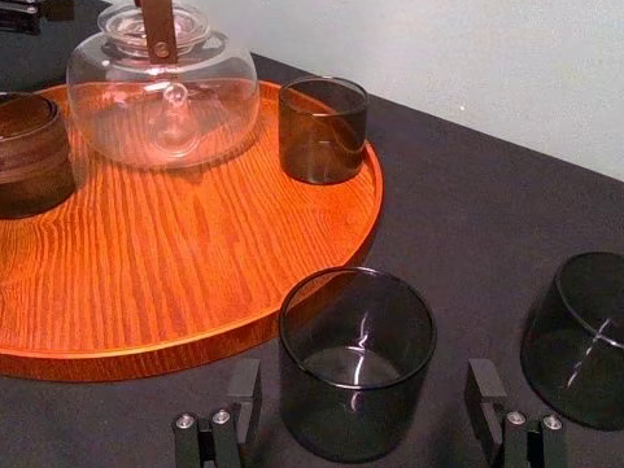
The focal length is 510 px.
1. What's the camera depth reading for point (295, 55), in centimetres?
57.3 cm.
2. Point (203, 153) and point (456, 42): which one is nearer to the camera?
Point (203, 153).
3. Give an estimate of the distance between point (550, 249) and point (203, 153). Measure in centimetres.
25.2 cm.
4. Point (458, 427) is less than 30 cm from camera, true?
Yes.
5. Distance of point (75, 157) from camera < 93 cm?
Yes.
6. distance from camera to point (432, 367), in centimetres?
26.1 cm.
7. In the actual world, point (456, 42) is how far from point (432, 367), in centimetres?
31.4 cm.
